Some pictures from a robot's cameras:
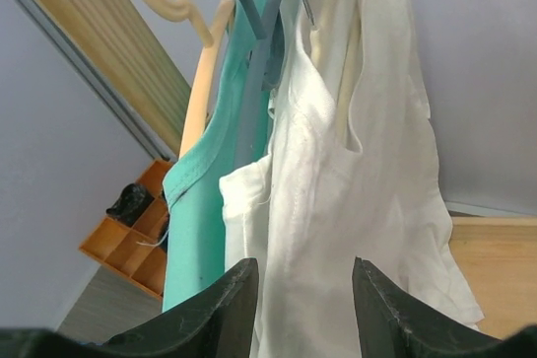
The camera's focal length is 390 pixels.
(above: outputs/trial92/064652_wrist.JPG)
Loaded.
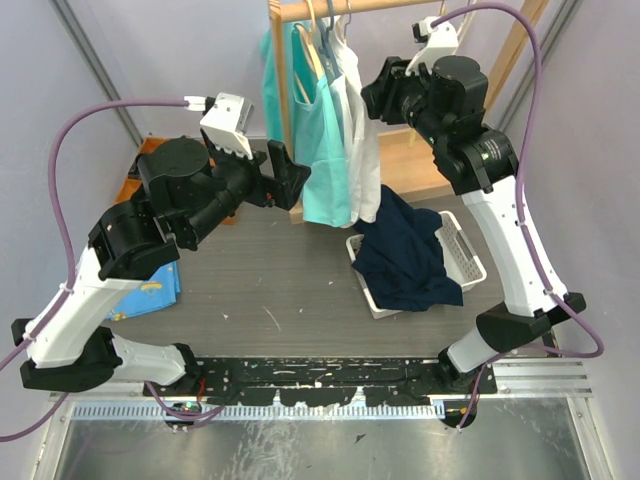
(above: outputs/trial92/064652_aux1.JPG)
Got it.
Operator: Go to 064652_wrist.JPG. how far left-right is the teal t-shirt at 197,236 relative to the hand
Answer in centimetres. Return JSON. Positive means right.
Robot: {"right_cm": -5.5}
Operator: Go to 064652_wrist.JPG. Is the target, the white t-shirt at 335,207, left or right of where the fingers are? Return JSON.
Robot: {"answer": "right"}
